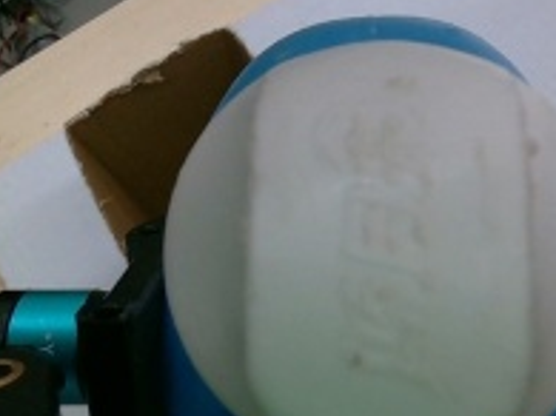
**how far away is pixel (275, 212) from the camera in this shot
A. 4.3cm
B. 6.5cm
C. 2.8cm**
B

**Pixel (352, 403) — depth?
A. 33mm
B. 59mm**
B

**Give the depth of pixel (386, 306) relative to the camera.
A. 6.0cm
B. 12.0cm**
A

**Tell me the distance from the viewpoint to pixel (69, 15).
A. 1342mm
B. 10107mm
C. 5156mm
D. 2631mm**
A

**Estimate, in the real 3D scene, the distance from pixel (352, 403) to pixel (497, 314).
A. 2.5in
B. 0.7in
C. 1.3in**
B

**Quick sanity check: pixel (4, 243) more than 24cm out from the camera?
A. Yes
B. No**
A

